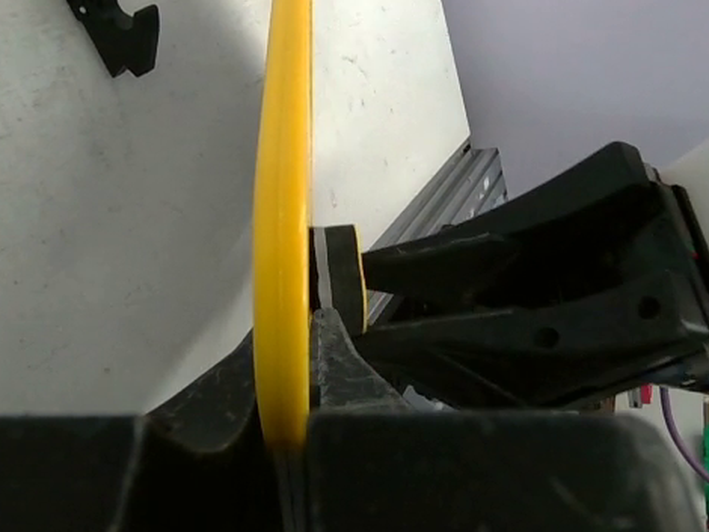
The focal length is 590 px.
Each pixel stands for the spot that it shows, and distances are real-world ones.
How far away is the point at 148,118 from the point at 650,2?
0.545 meters

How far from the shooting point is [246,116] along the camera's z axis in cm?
35.7

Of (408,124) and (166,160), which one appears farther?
(408,124)

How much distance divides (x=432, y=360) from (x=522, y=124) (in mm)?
567

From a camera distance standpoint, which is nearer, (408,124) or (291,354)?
(291,354)

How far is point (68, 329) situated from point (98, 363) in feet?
0.075

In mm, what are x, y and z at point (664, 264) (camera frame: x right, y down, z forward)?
(104, -1, 202)

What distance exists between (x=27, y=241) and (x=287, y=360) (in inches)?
8.36

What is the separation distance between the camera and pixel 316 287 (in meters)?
0.204

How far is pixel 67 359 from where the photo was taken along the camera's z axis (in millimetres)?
251

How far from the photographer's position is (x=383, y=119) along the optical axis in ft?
1.676

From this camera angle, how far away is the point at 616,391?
21.5 centimetres

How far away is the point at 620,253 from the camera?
218mm

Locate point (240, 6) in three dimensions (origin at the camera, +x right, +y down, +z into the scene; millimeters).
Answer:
(-69, -158, 354)

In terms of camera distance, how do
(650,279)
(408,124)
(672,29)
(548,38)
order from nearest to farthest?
(650,279), (408,124), (672,29), (548,38)

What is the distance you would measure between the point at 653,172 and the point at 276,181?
7.68 inches

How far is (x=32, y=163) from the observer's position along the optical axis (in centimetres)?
23.9

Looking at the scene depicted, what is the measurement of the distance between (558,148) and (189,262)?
545mm

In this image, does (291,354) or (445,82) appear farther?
(445,82)

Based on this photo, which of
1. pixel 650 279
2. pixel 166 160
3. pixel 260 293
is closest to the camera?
pixel 260 293

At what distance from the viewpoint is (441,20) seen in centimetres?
62.9

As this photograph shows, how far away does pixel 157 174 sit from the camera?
29.7cm

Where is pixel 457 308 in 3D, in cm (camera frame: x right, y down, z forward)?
(4.6, 1.9, 26.9)
